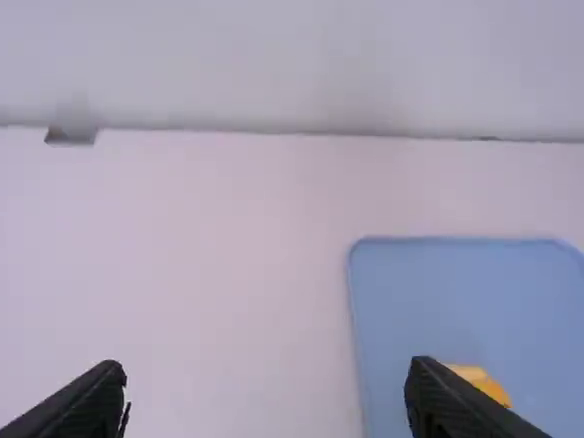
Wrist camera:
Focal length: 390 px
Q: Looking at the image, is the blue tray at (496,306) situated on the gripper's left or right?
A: Right
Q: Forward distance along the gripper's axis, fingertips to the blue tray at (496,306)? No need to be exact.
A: 27 cm
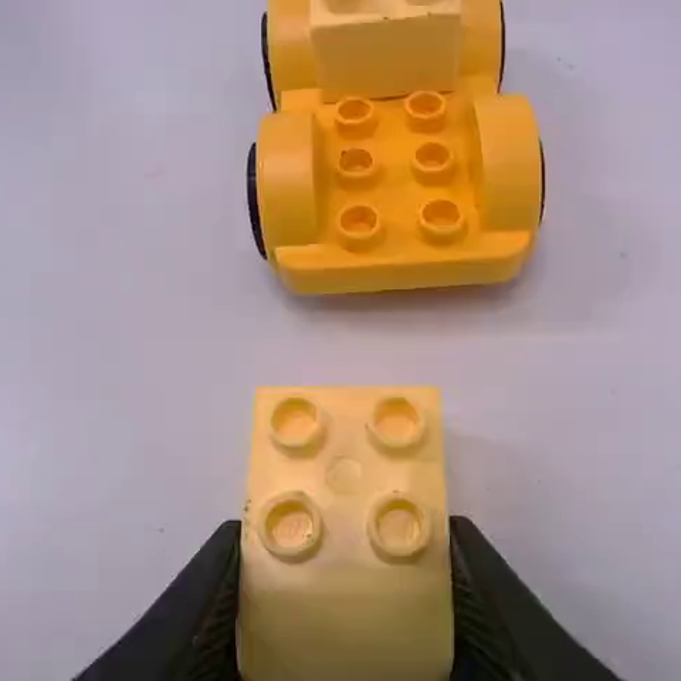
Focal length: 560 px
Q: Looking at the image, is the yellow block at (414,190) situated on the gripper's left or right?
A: Right
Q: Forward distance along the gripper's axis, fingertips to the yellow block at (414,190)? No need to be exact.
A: 5 cm
